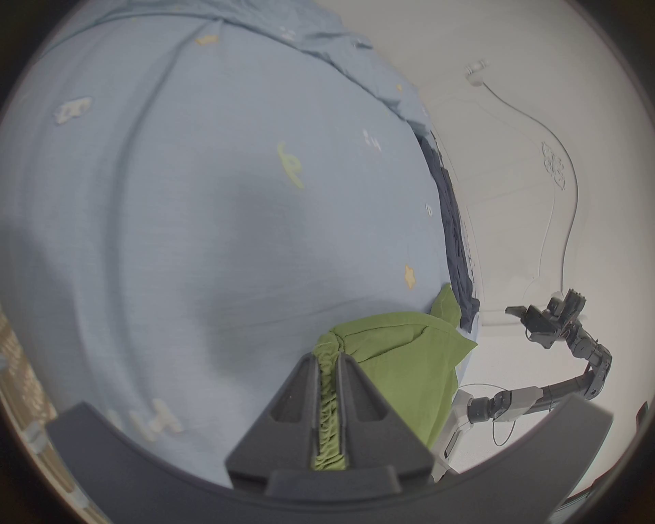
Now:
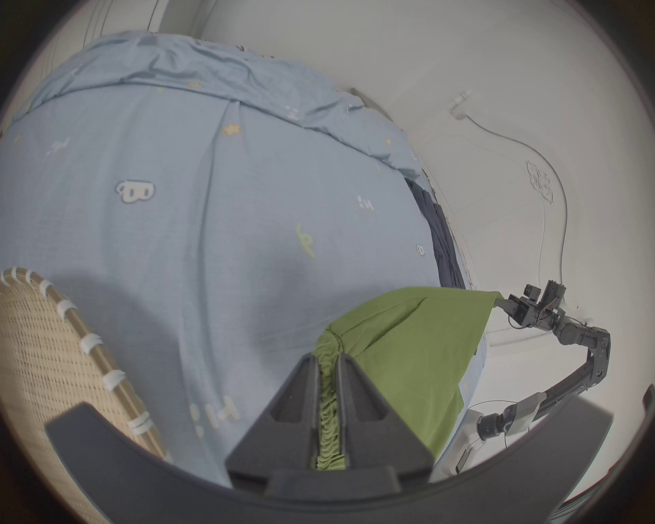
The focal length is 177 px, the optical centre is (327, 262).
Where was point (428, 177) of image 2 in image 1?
[436, 139]
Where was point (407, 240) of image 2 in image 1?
[416, 196]
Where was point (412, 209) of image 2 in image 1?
[420, 164]
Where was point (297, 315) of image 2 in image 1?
[270, 272]
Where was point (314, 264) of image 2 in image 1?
[300, 198]
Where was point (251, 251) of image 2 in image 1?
[201, 169]
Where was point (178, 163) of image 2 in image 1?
[129, 73]
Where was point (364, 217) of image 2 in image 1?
[370, 156]
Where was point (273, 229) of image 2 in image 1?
[242, 142]
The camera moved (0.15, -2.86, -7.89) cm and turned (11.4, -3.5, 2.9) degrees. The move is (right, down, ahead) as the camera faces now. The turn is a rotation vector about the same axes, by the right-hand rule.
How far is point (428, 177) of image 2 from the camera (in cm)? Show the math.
Match in image 1: (436, 139)
Lens distortion: too large to triangulate
Estimated depth ≈ 94.1 cm
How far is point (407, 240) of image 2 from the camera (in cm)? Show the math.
Match in image 1: (416, 196)
Lens distortion: too large to triangulate
Estimated depth ≈ 44.6 cm
